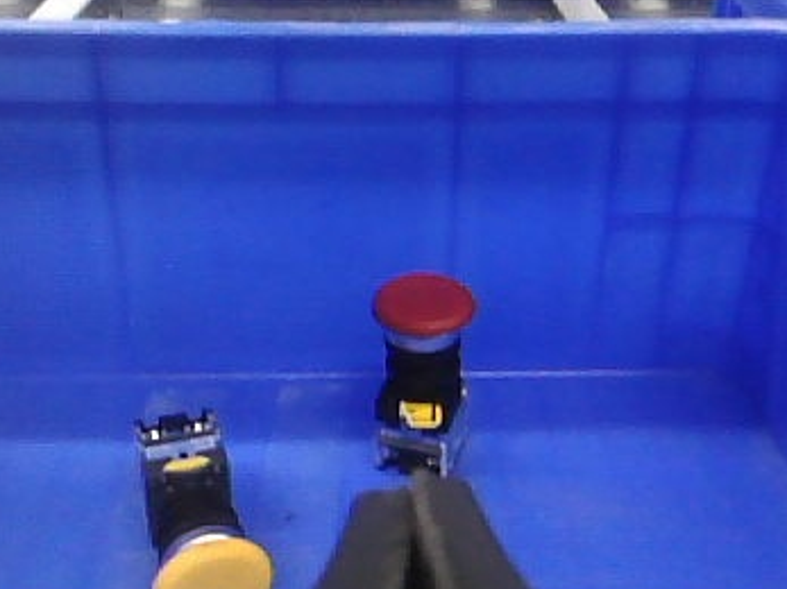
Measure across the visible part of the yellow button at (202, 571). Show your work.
Real span: about 3.7 cm
Opposite edges: (156, 573), (272, 569)
Span in the image = sqrt((272 - 156)^2 + (573 - 569)^2) = 116 px
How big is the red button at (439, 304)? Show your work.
Real span: about 3.6 cm
Opposite edges: (375, 304), (475, 304)
Span in the image = 475 - 375 = 100 px
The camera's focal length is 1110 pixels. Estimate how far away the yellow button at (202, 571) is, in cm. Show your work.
Distance from the camera = focal length * real span / span in the image = 1110 * 3.7 / 116 = 35.4 cm
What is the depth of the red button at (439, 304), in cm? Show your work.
Distance from the camera = focal length * real span / span in the image = 1110 * 3.6 / 100 = 40.0 cm
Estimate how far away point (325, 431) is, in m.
0.449
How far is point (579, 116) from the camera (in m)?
0.427
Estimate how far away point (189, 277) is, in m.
0.456
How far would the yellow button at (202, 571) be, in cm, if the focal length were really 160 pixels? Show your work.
Distance from the camera = focal length * real span / span in the image = 160 * 3.7 / 116 = 5.1 cm
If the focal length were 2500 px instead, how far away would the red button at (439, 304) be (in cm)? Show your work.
Distance from the camera = focal length * real span / span in the image = 2500 * 3.6 / 100 = 90.0 cm
